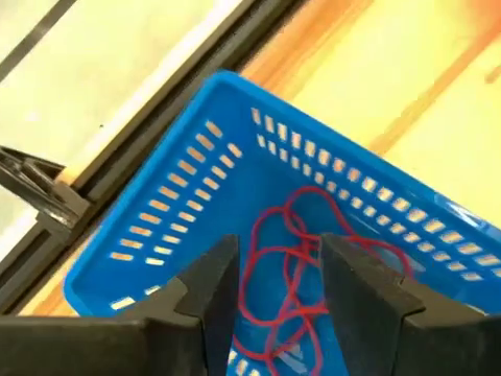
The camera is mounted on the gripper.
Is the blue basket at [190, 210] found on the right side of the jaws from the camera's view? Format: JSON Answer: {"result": false}
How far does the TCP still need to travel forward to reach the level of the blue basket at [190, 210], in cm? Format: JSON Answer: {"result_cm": 6}
